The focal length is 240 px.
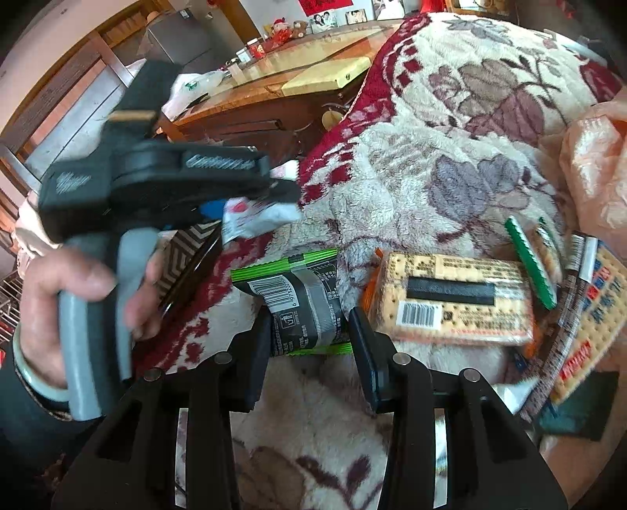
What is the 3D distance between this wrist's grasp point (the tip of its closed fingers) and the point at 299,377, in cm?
5.3

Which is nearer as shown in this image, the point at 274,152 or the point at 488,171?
the point at 488,171

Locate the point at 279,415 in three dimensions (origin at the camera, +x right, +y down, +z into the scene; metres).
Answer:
(-0.021, 0.111, 0.143)

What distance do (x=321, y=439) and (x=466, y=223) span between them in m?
0.191

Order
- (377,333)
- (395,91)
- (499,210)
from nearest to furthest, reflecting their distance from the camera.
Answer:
(377,333), (499,210), (395,91)

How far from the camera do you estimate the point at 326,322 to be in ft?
0.358

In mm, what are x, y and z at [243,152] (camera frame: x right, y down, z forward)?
(-33, -51, 108)

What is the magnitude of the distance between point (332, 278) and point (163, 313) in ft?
0.745

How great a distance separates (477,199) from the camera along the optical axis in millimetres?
169

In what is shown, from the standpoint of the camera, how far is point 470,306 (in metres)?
0.118

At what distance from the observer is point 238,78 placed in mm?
874

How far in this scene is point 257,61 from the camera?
1060 mm

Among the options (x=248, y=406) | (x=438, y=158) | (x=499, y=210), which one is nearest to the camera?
(x=248, y=406)

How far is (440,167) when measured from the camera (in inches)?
7.78

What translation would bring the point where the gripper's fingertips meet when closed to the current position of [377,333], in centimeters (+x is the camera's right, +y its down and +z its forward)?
(2.7, -0.5, -3.6)

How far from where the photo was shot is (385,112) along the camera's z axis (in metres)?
0.293

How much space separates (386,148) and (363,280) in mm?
157

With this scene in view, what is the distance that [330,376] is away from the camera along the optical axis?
0.143 m

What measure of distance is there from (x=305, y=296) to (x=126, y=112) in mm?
130

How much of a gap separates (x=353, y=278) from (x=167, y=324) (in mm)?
224

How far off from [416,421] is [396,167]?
0.726ft

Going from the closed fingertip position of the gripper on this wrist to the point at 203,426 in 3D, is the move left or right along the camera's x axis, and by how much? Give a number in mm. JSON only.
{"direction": "left", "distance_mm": 29}

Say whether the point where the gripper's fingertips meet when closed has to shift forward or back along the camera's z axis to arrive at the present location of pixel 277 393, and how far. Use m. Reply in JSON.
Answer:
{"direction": "forward", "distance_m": 0.023}

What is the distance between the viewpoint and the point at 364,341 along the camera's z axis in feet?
0.289

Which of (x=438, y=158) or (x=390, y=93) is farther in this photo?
(x=390, y=93)

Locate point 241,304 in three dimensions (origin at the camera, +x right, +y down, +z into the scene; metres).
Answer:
(-0.061, 0.042, 0.206)

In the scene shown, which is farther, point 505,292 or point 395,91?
point 395,91
